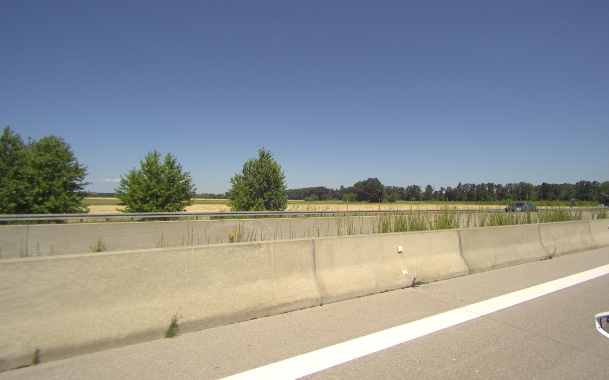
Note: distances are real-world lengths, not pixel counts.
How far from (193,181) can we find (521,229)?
23.8 metres

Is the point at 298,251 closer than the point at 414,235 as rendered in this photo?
Yes

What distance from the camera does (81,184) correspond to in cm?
2307

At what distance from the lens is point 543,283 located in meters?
5.37

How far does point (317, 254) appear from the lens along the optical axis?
4.43m

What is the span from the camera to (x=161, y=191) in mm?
23882

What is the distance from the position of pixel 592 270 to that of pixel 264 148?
2578 centimetres

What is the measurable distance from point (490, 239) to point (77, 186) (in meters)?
26.0

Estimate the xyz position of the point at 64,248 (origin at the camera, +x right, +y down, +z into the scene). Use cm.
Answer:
(-362, 81, 467)

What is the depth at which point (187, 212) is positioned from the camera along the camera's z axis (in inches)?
857

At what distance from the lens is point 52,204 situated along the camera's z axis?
20.3 m

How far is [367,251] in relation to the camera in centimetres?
498

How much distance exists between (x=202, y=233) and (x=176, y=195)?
67.7ft

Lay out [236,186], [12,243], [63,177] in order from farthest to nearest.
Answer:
[236,186], [63,177], [12,243]

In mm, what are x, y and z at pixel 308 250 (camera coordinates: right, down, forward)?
(17, 778, 4354)

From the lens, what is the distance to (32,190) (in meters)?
19.9

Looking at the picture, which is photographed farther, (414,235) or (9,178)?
(9,178)

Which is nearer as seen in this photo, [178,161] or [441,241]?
[441,241]

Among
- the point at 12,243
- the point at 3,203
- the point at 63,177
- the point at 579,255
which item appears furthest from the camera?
the point at 63,177

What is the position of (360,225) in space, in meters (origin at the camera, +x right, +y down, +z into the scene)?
(1.36, 0.81, 7.89)

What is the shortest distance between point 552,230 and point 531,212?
2.63 meters

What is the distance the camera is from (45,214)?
17599 mm

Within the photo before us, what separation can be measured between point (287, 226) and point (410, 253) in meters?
2.60
